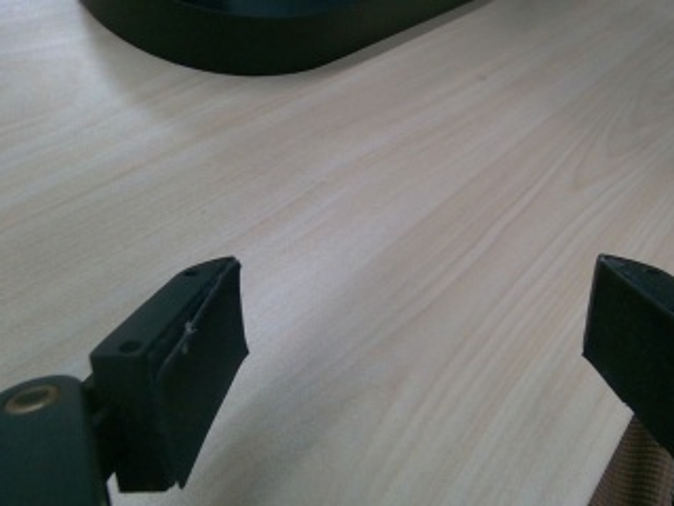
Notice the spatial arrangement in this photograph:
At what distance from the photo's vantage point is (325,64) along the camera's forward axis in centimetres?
22.8

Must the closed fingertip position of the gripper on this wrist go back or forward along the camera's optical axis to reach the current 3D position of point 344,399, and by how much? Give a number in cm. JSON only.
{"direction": "forward", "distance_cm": 3.3}

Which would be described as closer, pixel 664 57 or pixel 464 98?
pixel 464 98

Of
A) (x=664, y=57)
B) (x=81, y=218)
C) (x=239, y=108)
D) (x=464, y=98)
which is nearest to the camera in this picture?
(x=81, y=218)

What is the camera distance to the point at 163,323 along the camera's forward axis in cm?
7.5

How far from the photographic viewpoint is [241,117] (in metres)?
0.199

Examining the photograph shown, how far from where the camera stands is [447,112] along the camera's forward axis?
228mm

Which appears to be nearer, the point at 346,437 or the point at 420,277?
the point at 346,437

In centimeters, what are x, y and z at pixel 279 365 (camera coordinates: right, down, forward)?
(-1.8, 3.6, 14.8)

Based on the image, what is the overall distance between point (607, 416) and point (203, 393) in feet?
0.481

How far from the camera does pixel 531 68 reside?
0.872 ft

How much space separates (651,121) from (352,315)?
0.238 meters

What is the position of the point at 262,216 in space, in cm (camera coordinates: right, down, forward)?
(-2.8, -1.4, 17.6)

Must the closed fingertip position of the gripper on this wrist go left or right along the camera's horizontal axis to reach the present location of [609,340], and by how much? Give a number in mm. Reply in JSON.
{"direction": "right", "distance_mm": 35}

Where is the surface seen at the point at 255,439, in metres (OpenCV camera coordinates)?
(-0.023, 0.055, 0.135)

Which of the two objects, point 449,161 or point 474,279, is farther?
point 449,161

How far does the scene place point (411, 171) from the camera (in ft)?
0.664

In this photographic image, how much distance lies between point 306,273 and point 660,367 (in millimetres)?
116

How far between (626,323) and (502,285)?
4.00 inches

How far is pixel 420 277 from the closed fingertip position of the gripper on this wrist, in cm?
6.4

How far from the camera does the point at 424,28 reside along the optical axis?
0.263m

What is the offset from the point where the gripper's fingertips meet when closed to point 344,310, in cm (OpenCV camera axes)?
(-1.5, 1.3, 4.9)

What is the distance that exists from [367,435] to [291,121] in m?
0.134

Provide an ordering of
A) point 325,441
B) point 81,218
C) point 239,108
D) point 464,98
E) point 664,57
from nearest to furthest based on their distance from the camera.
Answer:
point 325,441 → point 81,218 → point 239,108 → point 464,98 → point 664,57

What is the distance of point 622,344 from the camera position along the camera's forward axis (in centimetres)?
8.1

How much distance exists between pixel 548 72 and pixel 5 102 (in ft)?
0.895

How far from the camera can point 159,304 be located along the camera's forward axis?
8.1 cm
